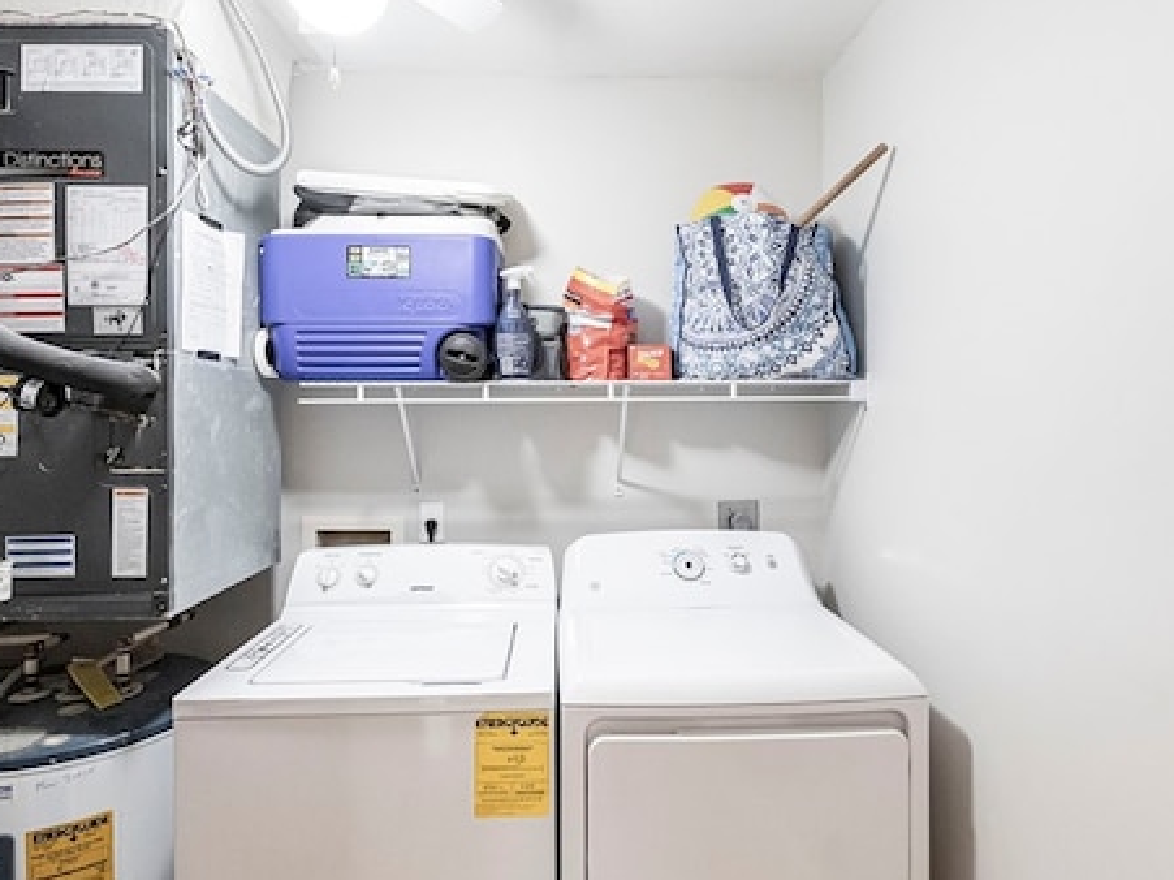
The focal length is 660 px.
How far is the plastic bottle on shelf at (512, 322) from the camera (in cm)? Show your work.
Edge pixels: (515, 267), (514, 378)
Actual size: about 29.6 cm
Apparent size = sqrt((515 - 514)^2 + (378 - 267)^2) = 111 px
Distance = focal length * actual size / apparent size = 660 * 29.6 / 111 = 176.0 cm
